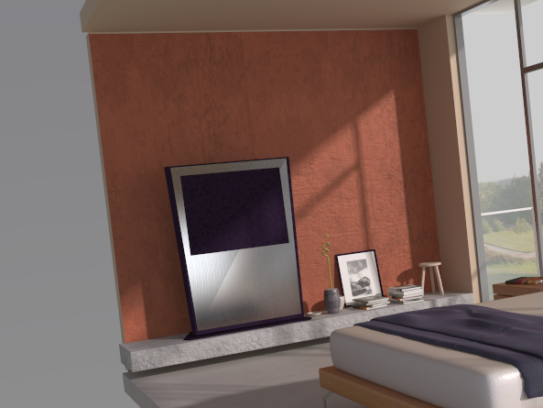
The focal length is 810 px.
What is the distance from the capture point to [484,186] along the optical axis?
24.6 m

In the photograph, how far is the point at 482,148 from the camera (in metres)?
24.6

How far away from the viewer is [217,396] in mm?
6225

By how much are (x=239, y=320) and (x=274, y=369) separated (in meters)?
0.73

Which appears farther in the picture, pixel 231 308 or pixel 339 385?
pixel 231 308

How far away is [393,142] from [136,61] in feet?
9.19

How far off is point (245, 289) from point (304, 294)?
917 millimetres

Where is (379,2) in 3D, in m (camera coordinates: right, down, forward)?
(1.00, -1.86, 7.51)

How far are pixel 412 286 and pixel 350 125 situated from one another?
1809mm

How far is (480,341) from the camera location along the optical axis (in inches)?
164

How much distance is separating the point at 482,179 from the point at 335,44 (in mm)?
17203

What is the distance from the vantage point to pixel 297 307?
775cm

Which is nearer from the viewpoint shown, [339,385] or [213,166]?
[339,385]

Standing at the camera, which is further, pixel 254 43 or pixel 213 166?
pixel 254 43

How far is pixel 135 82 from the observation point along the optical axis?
7.80 m

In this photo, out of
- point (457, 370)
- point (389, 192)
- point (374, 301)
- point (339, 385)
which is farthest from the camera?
point (389, 192)

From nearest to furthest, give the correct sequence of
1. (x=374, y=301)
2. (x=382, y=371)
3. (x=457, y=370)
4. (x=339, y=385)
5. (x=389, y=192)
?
(x=457, y=370)
(x=382, y=371)
(x=339, y=385)
(x=374, y=301)
(x=389, y=192)

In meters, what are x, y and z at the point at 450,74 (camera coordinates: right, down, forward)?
(1.85, -1.34, 8.34)

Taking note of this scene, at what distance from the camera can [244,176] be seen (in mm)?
7706

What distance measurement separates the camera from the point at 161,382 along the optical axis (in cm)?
699

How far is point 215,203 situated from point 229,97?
1163 millimetres

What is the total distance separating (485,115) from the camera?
24571 mm

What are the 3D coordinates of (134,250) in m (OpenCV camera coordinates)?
(-1.28, 0.44, 7.74)
